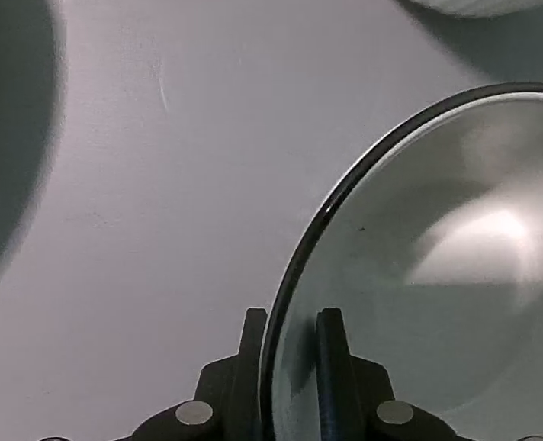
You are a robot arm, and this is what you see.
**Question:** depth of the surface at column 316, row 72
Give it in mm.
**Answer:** 158 millimetres

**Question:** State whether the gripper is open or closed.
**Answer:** The gripper is slightly open, with its two fingers on either side of a dark rim.

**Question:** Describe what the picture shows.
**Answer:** Two black gripper fingers straddle the dark rim of a round, pale, shiny dish-like object on a plain light grey surface, with a pale object partly visible at the top right and a dark shadowy area on the left.

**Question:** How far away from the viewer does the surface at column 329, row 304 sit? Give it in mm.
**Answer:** 128 millimetres

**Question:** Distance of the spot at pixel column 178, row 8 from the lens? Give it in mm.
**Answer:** 152 millimetres

